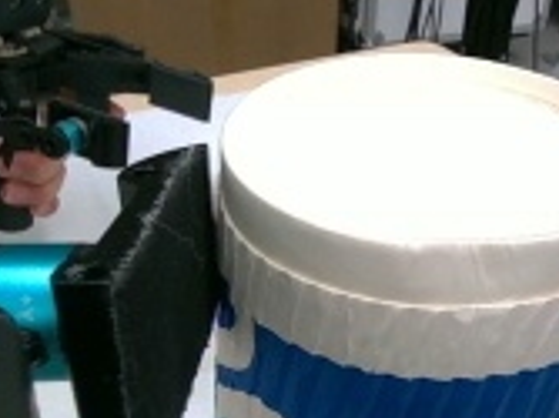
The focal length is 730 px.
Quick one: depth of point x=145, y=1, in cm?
That's 201 centimetres.
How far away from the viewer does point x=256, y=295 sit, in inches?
About 3 inches from the camera.
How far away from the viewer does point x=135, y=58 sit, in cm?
Depth: 42 centimetres.
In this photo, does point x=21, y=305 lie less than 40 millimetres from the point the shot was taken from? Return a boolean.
False
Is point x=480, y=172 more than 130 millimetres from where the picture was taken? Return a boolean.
False
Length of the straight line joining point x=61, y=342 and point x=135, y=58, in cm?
Close to 36 centimetres.
